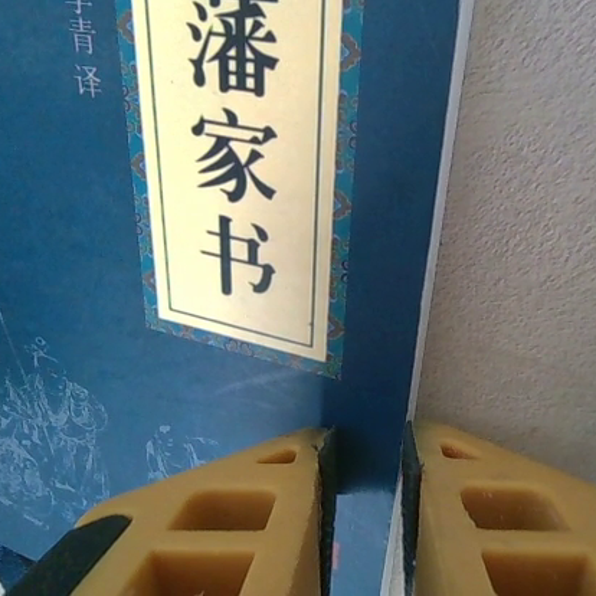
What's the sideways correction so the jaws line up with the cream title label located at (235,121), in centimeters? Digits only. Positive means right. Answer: -1.9
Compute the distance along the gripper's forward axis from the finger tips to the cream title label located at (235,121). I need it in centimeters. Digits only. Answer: 0.5
